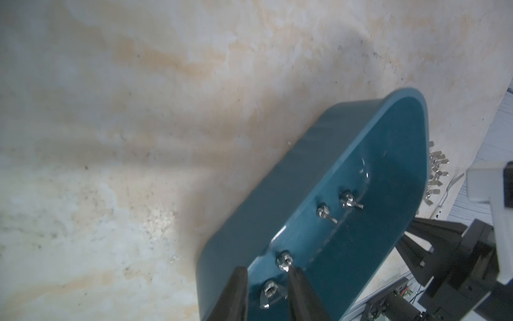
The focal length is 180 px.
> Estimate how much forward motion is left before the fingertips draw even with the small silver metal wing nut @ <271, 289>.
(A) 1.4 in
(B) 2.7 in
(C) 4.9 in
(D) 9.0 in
(B)
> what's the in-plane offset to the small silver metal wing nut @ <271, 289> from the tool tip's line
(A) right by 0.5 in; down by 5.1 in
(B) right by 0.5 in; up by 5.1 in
(A)
